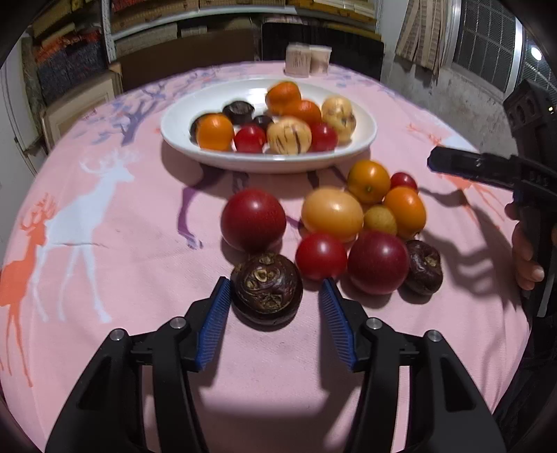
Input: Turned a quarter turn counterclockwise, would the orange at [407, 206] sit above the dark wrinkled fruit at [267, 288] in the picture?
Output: yes
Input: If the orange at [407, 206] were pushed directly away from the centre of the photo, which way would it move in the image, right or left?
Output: right
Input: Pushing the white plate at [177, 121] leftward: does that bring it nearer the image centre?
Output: no
